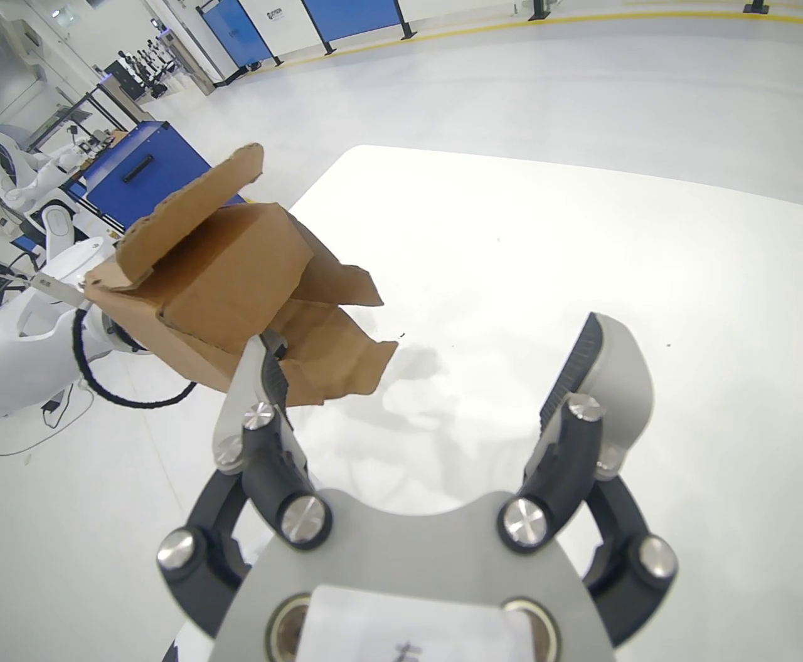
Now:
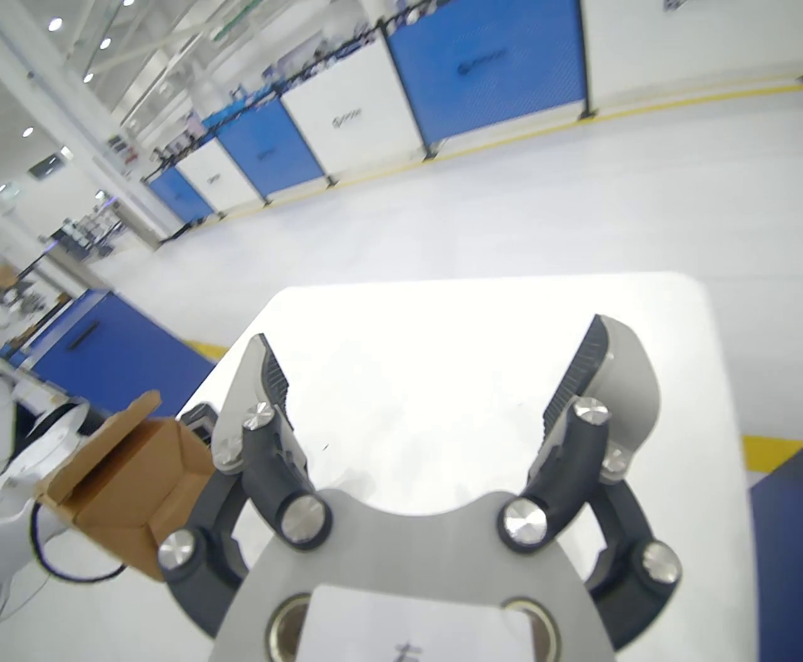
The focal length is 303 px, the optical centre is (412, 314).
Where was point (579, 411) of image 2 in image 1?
on the gripper
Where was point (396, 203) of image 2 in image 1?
[488, 69]
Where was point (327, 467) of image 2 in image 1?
[403, 356]
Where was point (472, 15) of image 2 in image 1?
out of view
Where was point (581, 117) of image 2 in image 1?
[748, 10]
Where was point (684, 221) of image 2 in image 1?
out of view
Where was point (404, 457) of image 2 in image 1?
[503, 366]
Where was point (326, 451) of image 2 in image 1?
[403, 338]
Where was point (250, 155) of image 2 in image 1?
out of view
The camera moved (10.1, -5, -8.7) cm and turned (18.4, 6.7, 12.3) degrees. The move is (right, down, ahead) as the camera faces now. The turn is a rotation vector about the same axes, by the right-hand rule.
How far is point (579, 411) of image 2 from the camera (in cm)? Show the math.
Match in image 1: it moves with the camera, so can't triangulate
Depth by eye ≈ 7.4 cm
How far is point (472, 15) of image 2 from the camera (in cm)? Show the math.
Match in image 1: out of view, so can't triangulate
Depth by eye ≈ 225.8 cm
